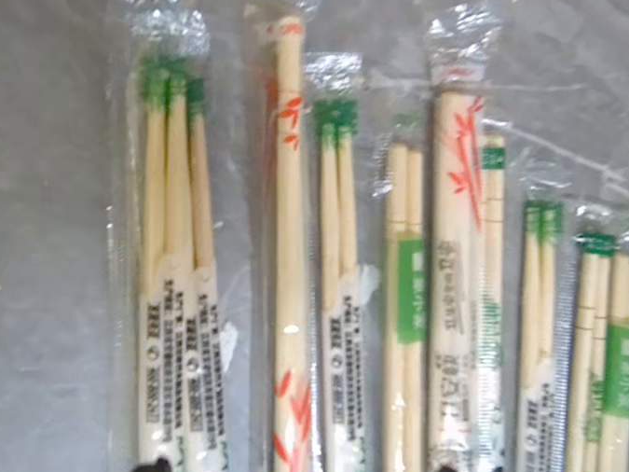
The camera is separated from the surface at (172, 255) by 15.4 cm.
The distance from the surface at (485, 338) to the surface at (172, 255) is 9.6 cm.
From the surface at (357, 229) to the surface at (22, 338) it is 9.0 cm.
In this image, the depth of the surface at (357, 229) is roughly 18.0 cm.
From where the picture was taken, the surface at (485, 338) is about 19.2 cm away.
